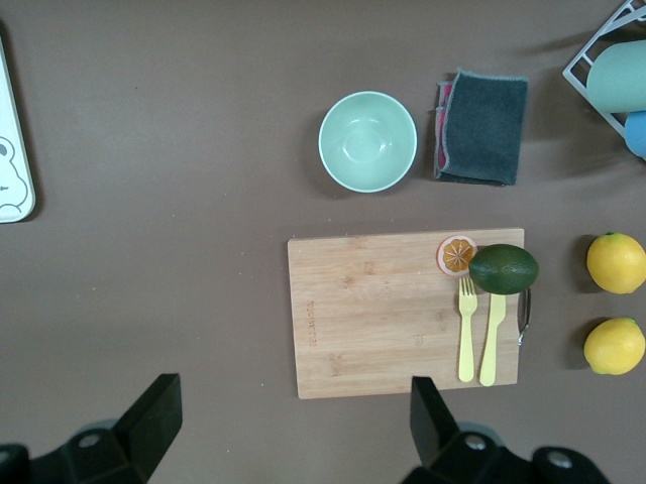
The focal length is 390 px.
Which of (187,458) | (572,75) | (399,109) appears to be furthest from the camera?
(187,458)

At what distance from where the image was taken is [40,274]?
1.779 feet

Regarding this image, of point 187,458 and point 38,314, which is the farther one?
point 187,458

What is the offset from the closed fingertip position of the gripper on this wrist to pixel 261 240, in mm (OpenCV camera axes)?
(-78, -64, 380)

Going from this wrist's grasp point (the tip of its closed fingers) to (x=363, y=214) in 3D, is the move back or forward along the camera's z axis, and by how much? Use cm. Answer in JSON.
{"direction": "forward", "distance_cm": 37.8}

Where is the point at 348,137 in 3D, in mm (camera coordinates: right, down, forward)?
(30, -138, 509)

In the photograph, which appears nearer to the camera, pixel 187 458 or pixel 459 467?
pixel 459 467

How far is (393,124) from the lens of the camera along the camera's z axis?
49.3 cm

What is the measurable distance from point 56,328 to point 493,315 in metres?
0.628

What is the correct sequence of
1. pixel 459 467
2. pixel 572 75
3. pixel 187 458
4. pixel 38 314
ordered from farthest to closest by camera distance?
pixel 187 458 > pixel 38 314 > pixel 572 75 > pixel 459 467

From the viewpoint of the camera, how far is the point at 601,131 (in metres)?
0.532

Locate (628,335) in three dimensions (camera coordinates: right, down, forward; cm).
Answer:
(41.8, 12.7, 53.4)

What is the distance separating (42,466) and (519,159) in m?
0.578

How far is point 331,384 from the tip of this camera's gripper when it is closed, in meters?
0.433

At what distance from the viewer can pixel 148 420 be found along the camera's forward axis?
12.2 cm

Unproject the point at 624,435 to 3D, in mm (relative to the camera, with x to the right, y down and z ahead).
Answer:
(477, 306, 619)

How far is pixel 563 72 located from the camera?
1.684 feet

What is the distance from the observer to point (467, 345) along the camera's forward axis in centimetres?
56.3

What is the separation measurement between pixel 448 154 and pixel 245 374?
16.56 inches

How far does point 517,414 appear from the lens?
606 millimetres

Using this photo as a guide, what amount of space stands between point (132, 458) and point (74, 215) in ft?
1.695

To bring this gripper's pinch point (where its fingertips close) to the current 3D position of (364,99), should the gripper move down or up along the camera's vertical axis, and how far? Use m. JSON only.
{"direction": "up", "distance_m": 0.236}

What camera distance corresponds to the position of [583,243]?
559 mm

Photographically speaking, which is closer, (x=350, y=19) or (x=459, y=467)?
(x=459, y=467)

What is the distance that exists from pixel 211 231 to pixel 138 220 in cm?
10.0

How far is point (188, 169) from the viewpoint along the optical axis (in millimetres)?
524

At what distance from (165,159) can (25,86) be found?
19.5 centimetres
